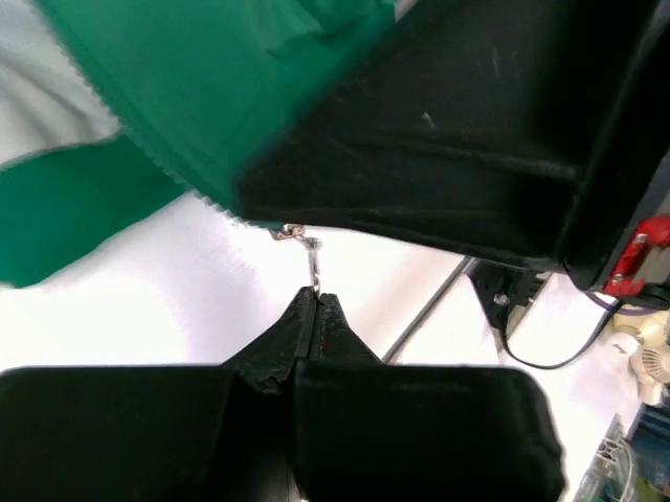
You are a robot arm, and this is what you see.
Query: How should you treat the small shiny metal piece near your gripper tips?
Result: Grip it gently and pull steadily
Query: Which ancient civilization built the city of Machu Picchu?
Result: The Inca built Machu Picchu in the 15th century.
Query: Please report the distance between the lens and the spot at pixel column 387, row 226. Reply in plain English.
Result: It's about 10.4 cm away.
Query: Camera distance of the black housing @ column 471, row 136? Reply in plain English.
Result: Estimated at 8.9 cm.
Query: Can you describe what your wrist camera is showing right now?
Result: Black gripper parts fill the bottom and upper right of the view, with green fabric that has a jagged edge at the upper left. The fabric lies over a bright white surface, and a small shiny metal piece hangs near the tips of the lower gripper. At the right edge there are a cable, some red and black hardware and a blurry cluttered background.
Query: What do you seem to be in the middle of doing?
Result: Possibly working a zipper on green fabric
